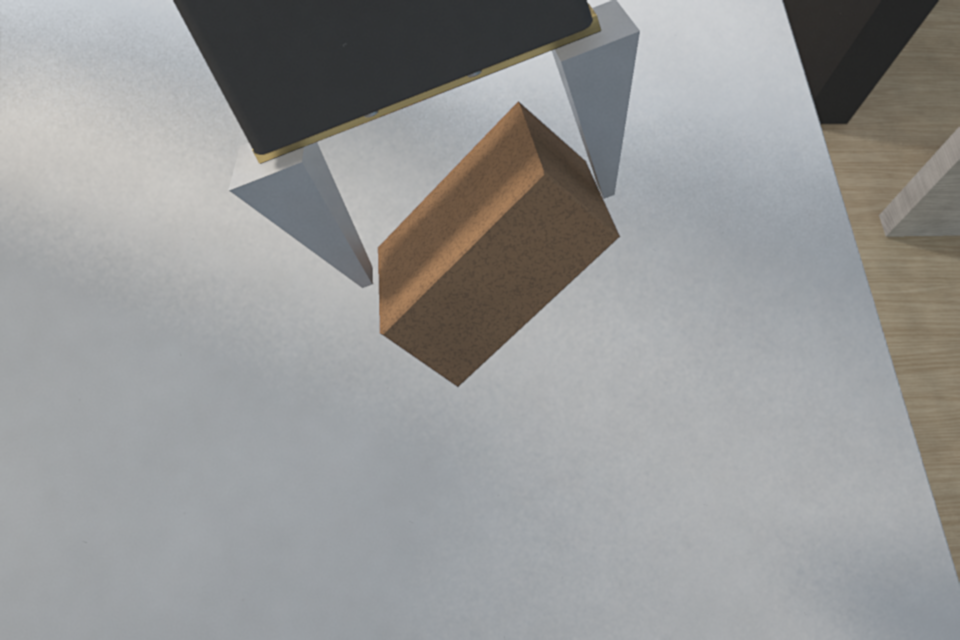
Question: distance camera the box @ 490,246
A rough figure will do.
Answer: 32 centimeters

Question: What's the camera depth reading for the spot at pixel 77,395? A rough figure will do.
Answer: 50 centimeters

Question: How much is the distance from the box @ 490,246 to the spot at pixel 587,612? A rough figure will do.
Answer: 24 centimeters

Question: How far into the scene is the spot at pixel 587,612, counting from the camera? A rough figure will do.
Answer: 48 centimeters

